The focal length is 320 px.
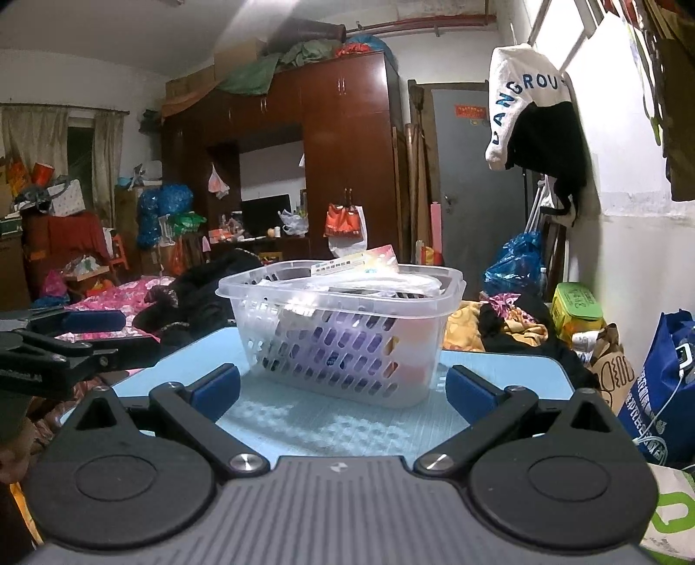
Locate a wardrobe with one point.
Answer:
(348, 152)

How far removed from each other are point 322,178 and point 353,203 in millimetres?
349

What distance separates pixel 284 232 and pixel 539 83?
242.8 centimetres

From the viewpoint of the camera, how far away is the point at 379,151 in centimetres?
238.6

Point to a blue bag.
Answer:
[660,391]

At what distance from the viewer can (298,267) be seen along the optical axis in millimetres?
522

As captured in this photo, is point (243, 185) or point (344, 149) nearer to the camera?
point (344, 149)

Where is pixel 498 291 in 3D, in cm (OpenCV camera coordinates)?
(75.9, 0.2, 147.3)

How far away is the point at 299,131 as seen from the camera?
8.990 feet

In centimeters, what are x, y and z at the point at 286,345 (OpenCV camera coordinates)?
(-6.8, 6.3, 37.3)

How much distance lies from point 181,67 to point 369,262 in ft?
14.64

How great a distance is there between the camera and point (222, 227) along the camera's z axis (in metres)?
3.19

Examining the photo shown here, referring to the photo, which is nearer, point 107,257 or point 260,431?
point 260,431

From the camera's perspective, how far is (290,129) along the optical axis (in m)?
2.66

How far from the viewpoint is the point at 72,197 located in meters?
2.20

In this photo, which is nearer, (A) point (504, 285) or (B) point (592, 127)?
(B) point (592, 127)

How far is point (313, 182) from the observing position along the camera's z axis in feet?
8.67

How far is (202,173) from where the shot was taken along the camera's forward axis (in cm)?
302.8

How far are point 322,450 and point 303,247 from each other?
2.65m
